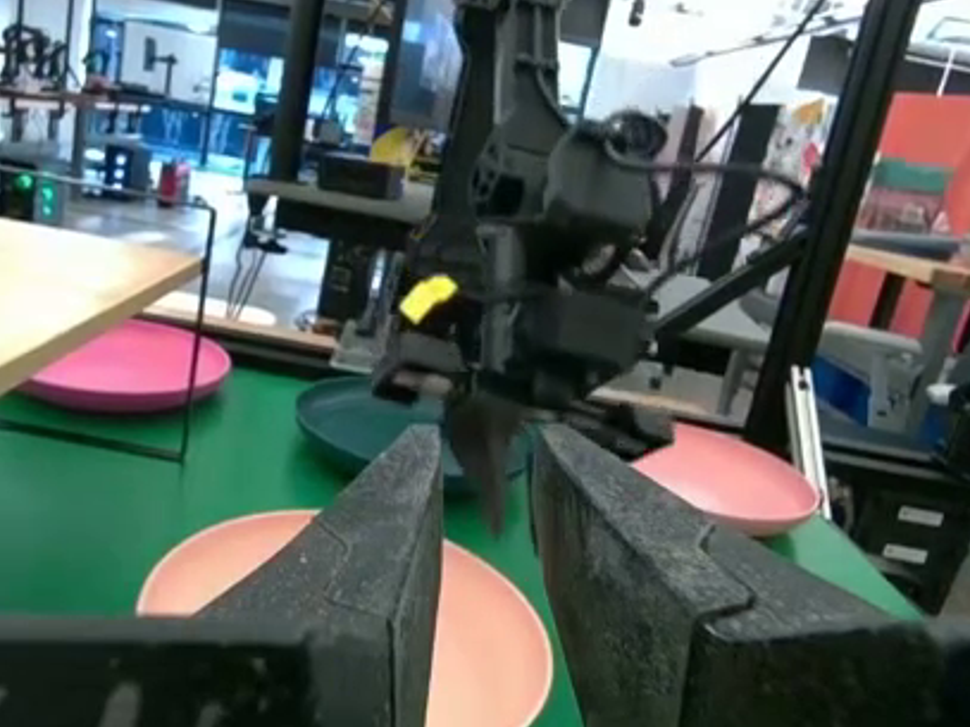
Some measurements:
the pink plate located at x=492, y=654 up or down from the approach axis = down
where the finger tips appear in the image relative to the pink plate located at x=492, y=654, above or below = above
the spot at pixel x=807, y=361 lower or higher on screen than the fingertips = higher
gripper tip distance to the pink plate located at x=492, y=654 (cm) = 31.7
